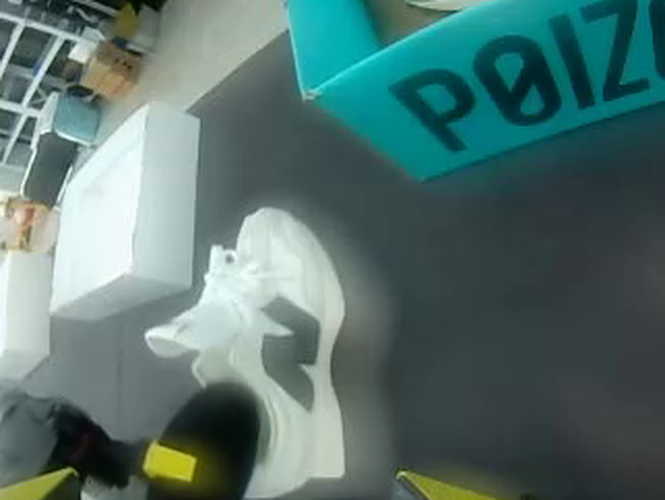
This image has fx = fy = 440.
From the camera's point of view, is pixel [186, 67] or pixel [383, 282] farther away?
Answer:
pixel [186, 67]
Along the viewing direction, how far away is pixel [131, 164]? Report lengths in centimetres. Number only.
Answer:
59.2
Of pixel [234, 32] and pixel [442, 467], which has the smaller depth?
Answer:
pixel [442, 467]
